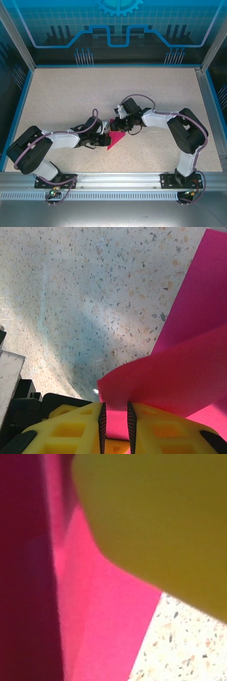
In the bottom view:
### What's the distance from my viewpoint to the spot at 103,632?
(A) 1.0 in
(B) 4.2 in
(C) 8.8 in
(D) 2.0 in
(B) 4.2 in

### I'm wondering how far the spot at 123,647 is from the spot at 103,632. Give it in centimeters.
1.0 cm

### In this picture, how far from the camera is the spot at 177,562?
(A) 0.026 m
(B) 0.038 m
(B) 0.038 m

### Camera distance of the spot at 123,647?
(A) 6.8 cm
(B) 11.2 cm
(B) 11.2 cm

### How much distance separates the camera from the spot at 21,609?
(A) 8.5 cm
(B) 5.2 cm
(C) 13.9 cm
(A) 8.5 cm

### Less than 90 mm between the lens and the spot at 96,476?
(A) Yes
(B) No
(A) Yes

